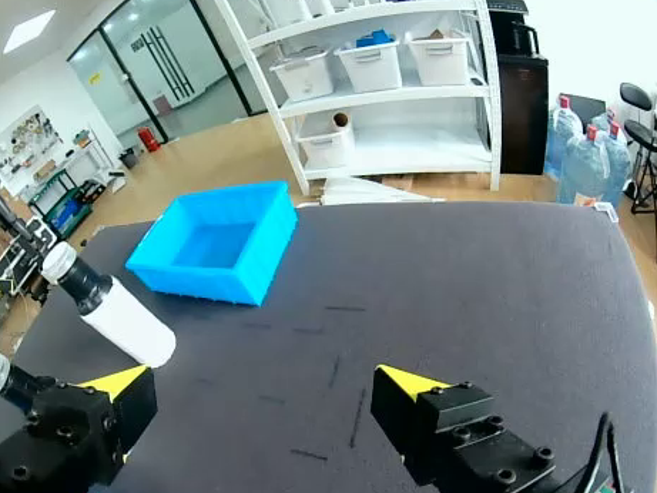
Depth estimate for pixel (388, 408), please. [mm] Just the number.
89
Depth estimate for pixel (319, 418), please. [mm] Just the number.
247
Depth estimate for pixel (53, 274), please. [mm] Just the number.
205
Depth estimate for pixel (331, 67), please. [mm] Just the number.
1350
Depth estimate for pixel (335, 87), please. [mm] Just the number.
1408
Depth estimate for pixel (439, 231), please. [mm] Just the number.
374
